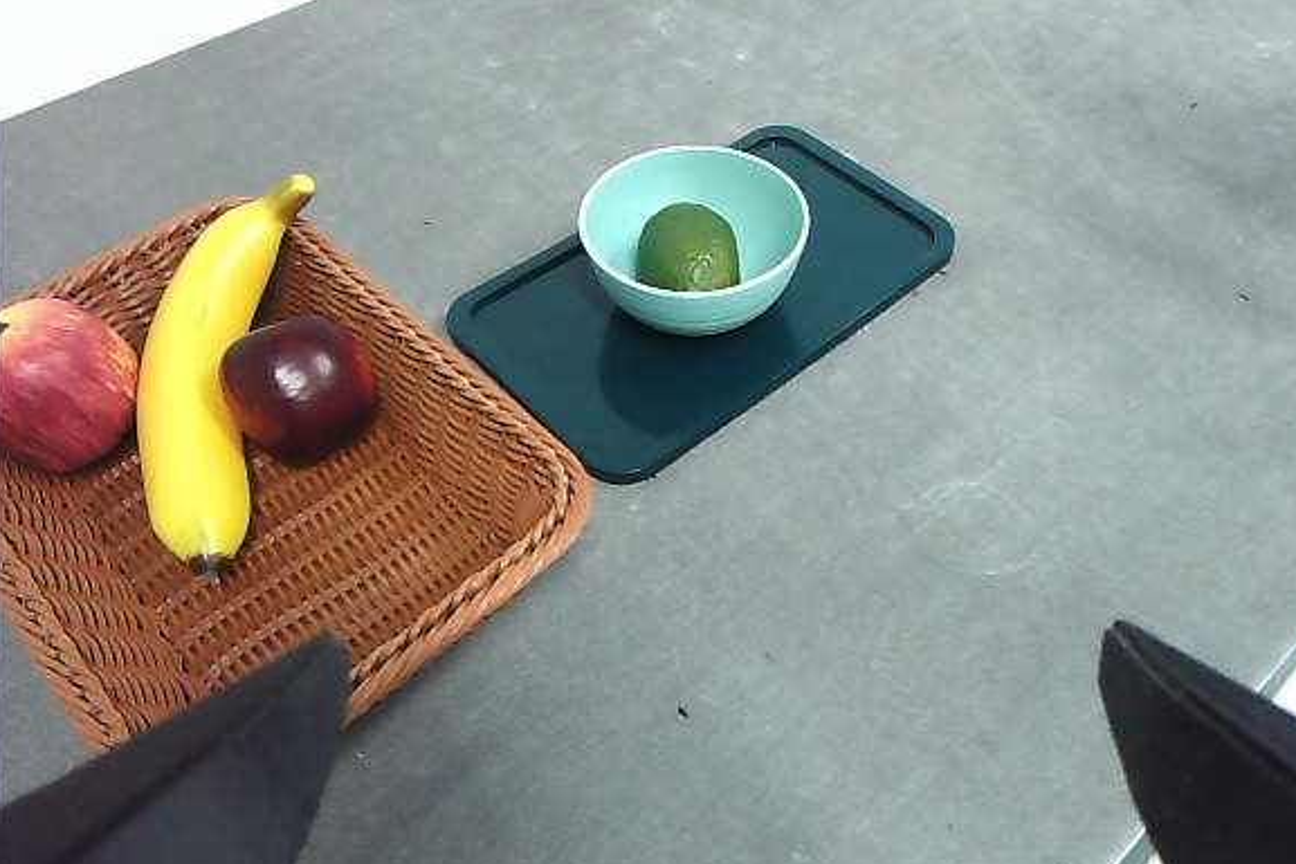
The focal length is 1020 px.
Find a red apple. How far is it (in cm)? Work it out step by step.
Pixel: (57, 382)
Opposite edges: (66, 301), (66, 472)
Size in the image = 472 − 301 = 171 px
Real size ≈ 7.5 cm
Distance from the camera = focal length × real size ÷ size in the image = 1020 × 7.5 ÷ 171 = 44.7 cm
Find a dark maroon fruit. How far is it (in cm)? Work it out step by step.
Pixel: (297, 387)
Opposite edges: (272, 327), (333, 449)
Size in the image = √((333 − 272)² + (449 − 327)²) = 136 px
Real size ≈ 5.9 cm
Distance from the camera = focal length × real size ÷ size in the image = 1020 × 5.9 ÷ 136 = 44.2 cm
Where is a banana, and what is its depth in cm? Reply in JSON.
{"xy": [196, 391], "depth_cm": 45.4}
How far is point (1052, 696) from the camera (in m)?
0.42
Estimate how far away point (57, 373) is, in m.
0.43
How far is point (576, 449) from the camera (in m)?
0.49
